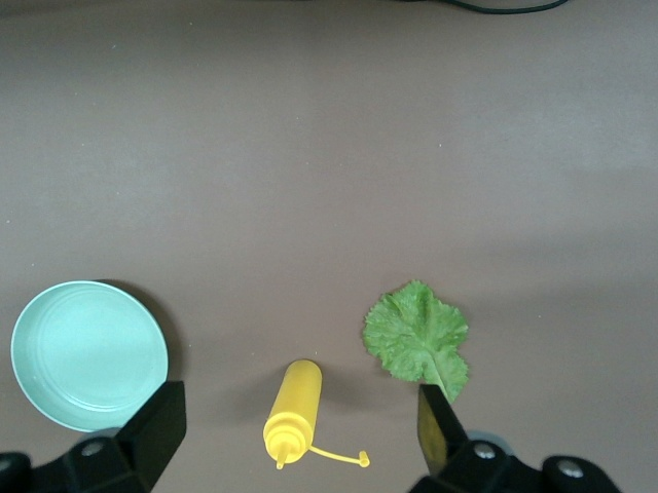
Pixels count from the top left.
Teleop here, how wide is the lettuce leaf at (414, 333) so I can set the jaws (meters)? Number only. 0.144
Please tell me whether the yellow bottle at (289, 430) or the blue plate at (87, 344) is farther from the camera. blue plate
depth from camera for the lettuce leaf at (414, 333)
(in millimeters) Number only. 485
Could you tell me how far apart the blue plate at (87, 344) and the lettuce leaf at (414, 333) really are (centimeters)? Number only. 42.0
